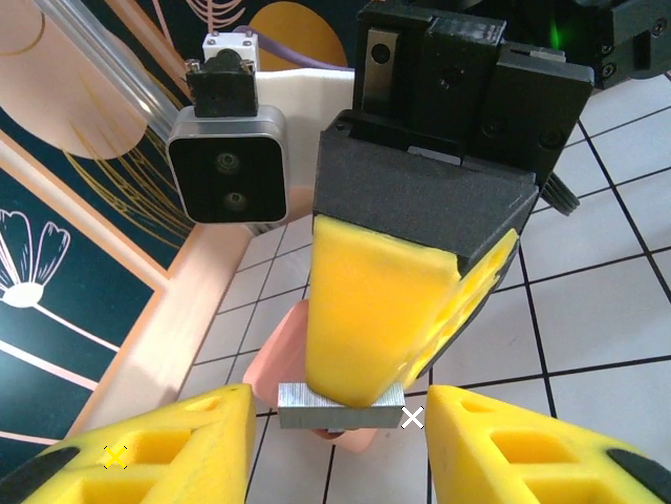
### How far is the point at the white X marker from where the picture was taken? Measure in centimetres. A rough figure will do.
Looks like 38 centimetres.

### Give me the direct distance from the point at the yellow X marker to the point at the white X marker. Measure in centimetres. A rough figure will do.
About 35 centimetres, straight-line.

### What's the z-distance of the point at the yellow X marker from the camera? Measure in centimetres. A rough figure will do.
6 centimetres, roughly.

